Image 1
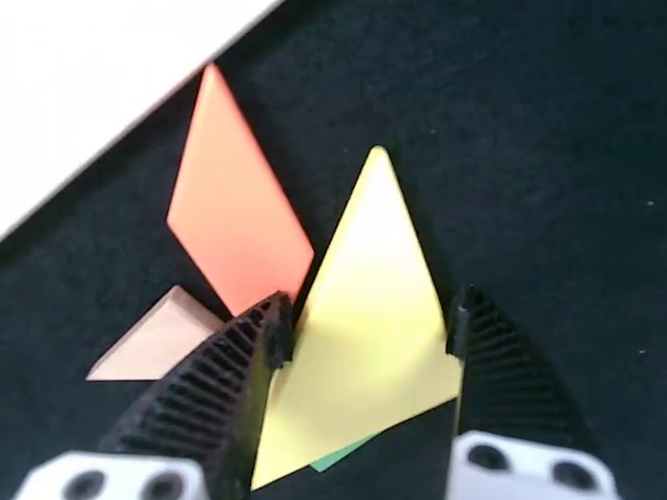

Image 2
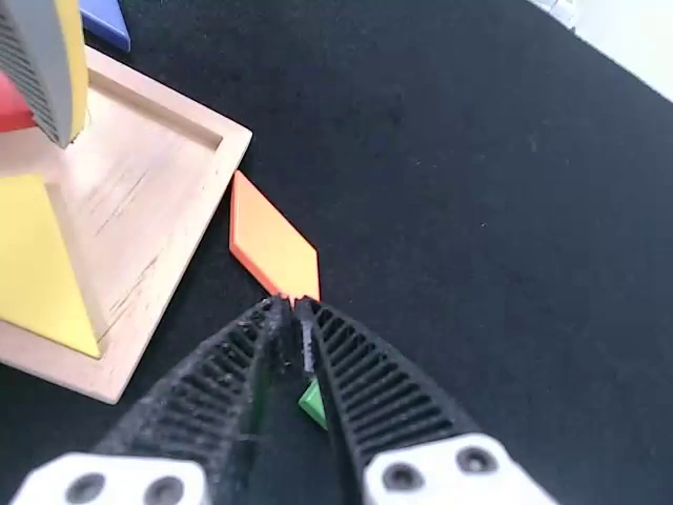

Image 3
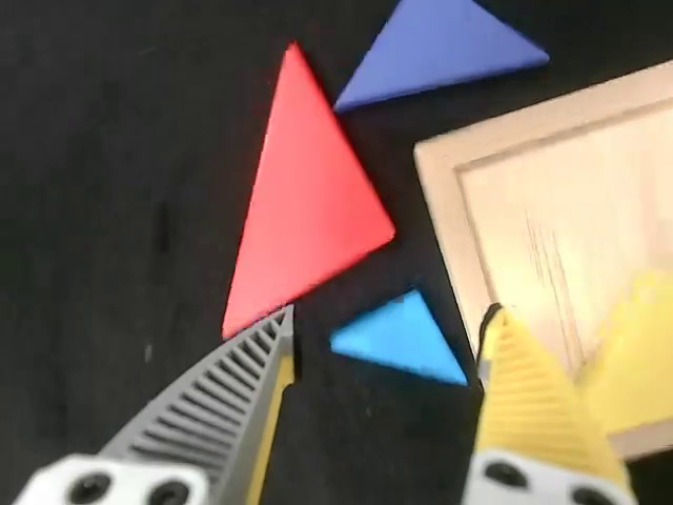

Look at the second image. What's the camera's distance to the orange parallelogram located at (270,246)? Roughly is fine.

about 19 centimeters

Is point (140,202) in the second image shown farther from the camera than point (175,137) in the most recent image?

yes

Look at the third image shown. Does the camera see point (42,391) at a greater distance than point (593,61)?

yes

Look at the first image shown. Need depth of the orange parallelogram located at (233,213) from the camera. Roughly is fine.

about 11 centimeters

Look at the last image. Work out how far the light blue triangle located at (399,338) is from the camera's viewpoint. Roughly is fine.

about 15 centimeters

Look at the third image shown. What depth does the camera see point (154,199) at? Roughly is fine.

about 16 centimeters

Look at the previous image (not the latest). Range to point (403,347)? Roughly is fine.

about 21 centimeters

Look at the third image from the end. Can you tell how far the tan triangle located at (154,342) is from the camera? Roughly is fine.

about 13 centimeters

